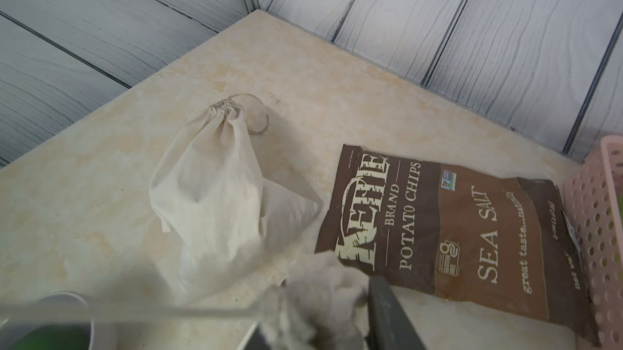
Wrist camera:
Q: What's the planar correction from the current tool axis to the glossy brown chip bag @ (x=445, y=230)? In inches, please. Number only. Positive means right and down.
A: (+4.7, +4.7)
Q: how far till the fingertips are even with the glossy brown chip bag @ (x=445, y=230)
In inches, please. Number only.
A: 5.7
